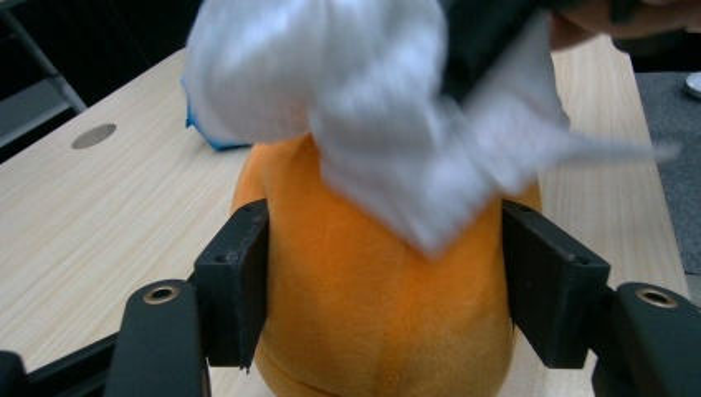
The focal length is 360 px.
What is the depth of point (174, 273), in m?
0.23
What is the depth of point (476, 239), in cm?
8.0
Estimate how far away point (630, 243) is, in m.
0.18
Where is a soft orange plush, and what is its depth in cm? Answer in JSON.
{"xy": [387, 326], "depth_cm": 7.3}
